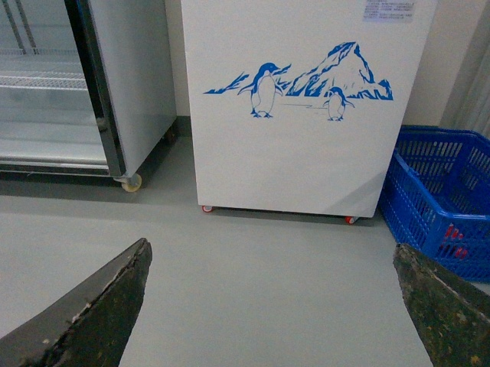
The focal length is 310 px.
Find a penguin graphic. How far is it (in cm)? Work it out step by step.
Pixel: (335, 103)
Opposite edges: (325, 93), (342, 114)
Size in the image = √((342 − 325)² + (114 − 93)²) = 27 px
Physical size ≈ 6.3 cm
Depth = focal length × physical size / size in the image = 310 × 6.3 / 27 = 72.3 cm
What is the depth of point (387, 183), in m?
0.86
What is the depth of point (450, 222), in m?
0.64
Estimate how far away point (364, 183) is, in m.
0.76
